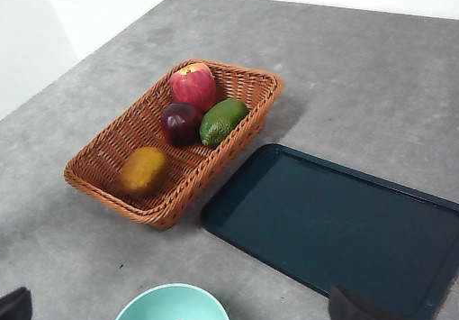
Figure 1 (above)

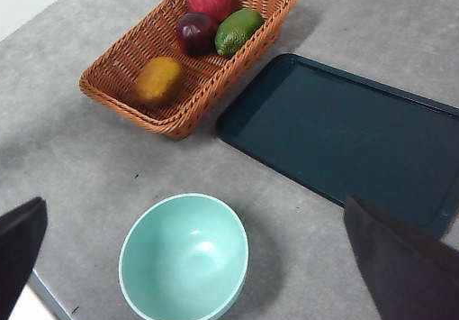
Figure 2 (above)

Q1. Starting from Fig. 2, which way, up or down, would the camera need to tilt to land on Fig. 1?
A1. up

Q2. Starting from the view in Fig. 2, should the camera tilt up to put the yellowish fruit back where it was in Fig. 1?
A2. yes

